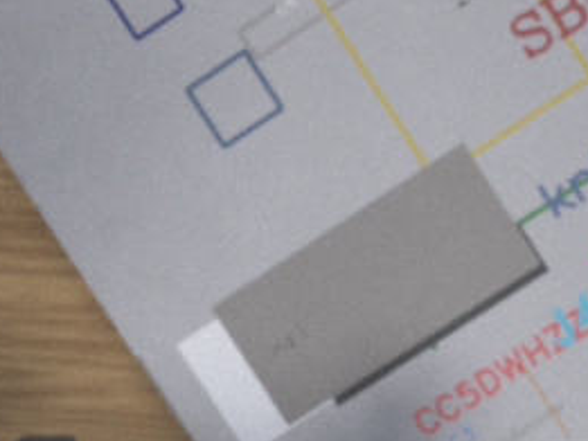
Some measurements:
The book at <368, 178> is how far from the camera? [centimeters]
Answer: Approx. 17.2 cm
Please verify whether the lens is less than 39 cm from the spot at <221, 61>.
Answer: Yes
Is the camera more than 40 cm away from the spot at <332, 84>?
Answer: No
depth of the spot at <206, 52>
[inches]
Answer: Approx. 6.9 in
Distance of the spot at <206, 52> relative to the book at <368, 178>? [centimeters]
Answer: Approx. 4.0 cm
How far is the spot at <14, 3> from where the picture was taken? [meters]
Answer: Approx. 0.177 m
